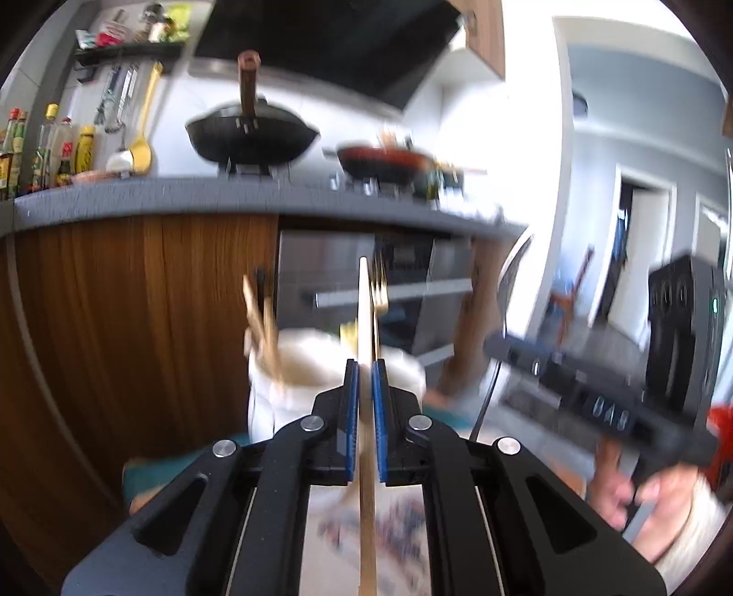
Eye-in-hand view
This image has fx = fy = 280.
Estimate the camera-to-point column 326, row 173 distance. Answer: 102.0 cm
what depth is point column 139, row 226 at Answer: 28.8 cm
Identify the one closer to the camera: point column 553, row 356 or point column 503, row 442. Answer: Point column 503, row 442
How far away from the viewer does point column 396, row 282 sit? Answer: 63.6 cm
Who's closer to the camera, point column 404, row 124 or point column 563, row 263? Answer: Point column 404, row 124
